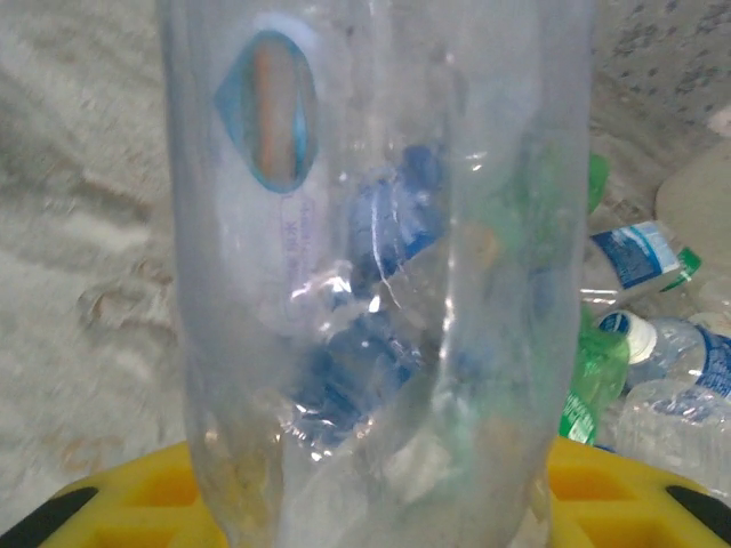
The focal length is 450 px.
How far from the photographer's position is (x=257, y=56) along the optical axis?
313 millimetres

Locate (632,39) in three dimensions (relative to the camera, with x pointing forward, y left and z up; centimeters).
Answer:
(54.4, -32.1, 28.9)

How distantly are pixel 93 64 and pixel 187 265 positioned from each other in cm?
12.7

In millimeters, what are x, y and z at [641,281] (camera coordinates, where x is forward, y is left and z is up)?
(293, -178, -4)

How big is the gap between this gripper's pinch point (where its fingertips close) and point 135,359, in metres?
0.14

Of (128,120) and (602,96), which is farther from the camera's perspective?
(602,96)

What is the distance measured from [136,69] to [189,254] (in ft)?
0.39

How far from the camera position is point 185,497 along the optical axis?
6.9 cm

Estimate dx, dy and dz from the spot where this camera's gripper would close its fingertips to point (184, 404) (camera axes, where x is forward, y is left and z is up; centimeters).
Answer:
(10.1, 8.3, -2.2)

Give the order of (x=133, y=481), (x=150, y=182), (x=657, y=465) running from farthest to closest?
1. (x=657, y=465)
2. (x=150, y=182)
3. (x=133, y=481)

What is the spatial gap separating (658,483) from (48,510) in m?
0.08

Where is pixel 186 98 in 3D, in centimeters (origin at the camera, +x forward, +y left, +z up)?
(27.0, 11.2, 10.7)

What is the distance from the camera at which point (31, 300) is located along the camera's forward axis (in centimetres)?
18.5

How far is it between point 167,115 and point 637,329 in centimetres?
31.3

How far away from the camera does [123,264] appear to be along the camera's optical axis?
0.21 meters

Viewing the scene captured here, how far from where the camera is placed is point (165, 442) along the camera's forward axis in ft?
0.61

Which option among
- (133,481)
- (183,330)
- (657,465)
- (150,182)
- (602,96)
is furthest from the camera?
(602,96)

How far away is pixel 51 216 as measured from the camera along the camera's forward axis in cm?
20.2

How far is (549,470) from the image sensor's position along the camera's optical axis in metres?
0.07

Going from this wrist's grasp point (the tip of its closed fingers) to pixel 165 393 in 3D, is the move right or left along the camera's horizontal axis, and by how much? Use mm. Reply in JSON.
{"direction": "left", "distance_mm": 90}

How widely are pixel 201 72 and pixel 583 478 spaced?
1.004 feet

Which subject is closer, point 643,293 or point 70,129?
point 70,129

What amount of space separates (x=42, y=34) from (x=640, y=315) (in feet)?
1.47

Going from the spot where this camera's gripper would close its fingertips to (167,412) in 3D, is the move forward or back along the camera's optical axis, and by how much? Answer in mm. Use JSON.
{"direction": "forward", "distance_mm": 97}

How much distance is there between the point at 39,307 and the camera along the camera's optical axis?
0.18 m

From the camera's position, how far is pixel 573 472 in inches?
2.74

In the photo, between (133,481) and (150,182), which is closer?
(133,481)
